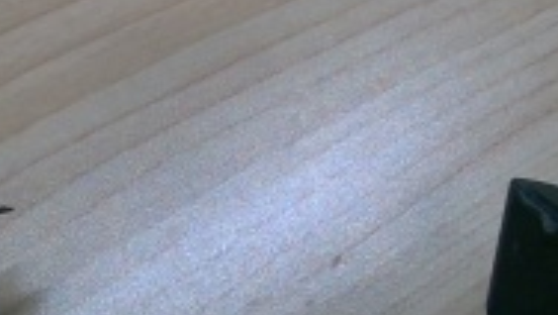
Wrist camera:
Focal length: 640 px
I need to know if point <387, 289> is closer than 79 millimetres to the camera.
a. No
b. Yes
a. No
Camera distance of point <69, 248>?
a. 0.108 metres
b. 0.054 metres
a. 0.108 metres
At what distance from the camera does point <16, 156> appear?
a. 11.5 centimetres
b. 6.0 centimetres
a. 11.5 centimetres
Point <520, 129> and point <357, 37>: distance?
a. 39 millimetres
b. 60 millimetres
a. 39 millimetres
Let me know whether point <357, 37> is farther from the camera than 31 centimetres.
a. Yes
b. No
b. No
